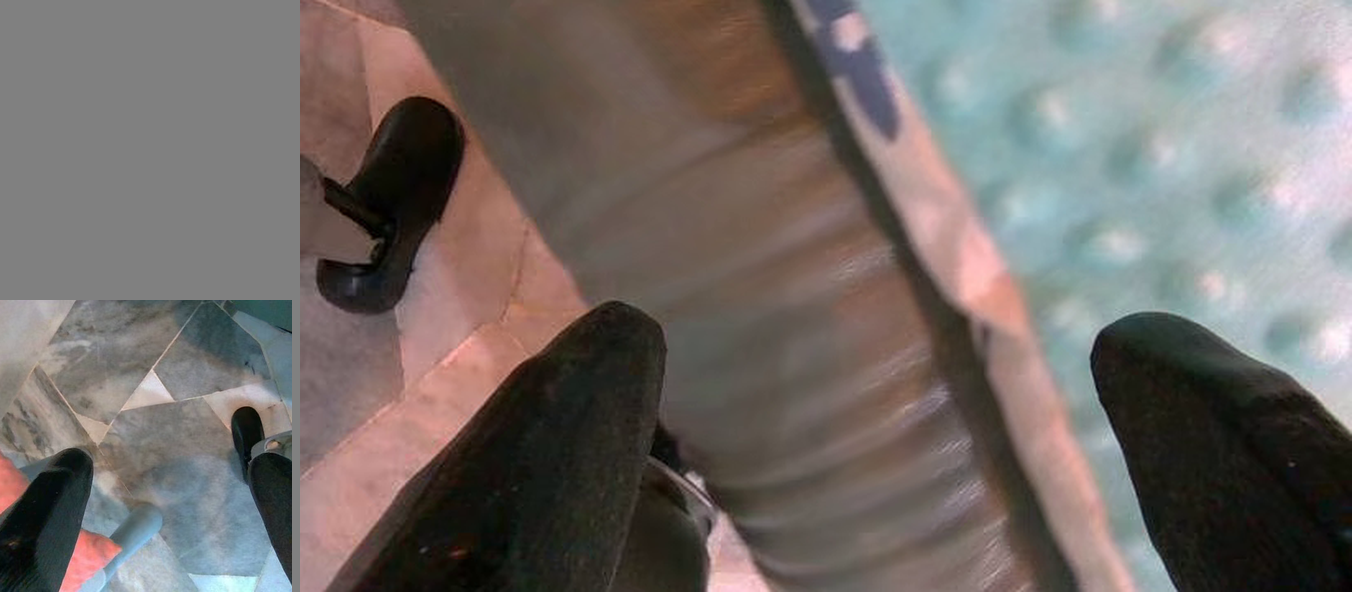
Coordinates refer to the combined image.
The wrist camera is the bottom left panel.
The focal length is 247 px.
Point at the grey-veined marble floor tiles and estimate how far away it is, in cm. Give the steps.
Position in the image: (158, 421)
Edges: (153, 405), (213, 573)
Span in pixels = √((213 − 153)² + (573 − 405)²) = 178 px
True span ≈ 47.9 cm
Distance from the camera = focal length × true span ÷ span in pixels = 247 × 47.9 ÷ 178 = 66.5 cm
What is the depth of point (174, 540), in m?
0.678
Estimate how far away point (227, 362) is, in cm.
61.1
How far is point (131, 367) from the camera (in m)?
0.675
